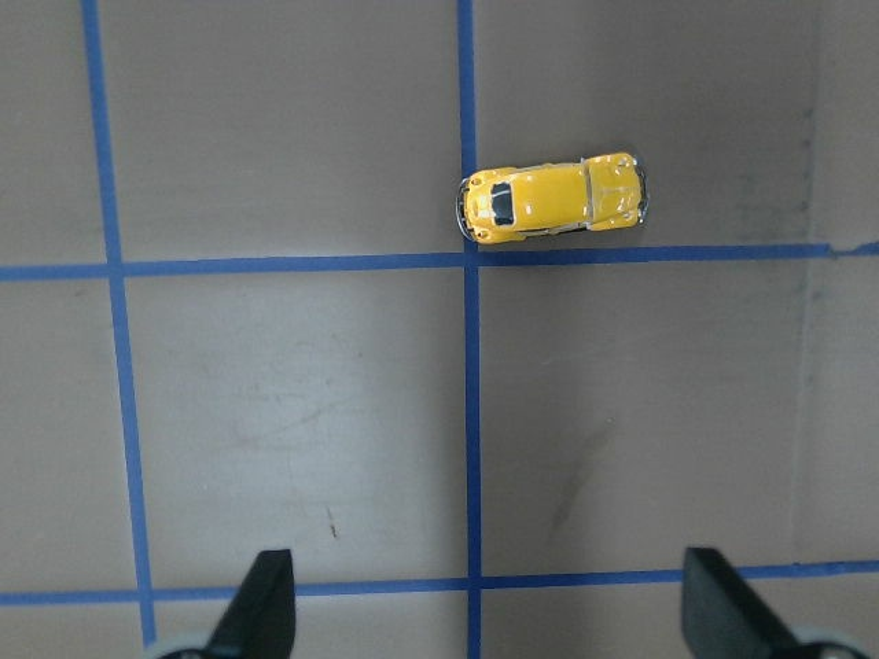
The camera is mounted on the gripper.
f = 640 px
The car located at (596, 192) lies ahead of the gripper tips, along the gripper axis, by 0.252 m.
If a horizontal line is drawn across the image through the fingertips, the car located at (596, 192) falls above it.
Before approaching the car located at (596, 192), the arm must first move 0.084 m to the right and 0.119 m up.
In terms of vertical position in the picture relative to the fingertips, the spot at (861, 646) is further down.
